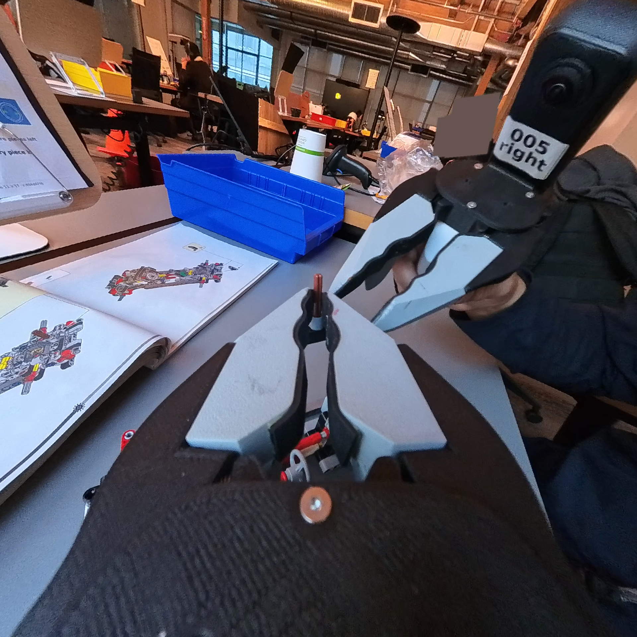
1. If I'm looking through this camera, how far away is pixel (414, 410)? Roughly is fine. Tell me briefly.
7 cm or so.
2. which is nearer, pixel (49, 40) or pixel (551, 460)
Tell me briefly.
Closer: pixel (551, 460)
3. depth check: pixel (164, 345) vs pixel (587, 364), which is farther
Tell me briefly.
I'd go with pixel (587, 364).
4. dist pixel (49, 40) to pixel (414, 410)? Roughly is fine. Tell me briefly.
My estimate is 209 cm.
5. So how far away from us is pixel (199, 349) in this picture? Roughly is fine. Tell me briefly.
27 cm.
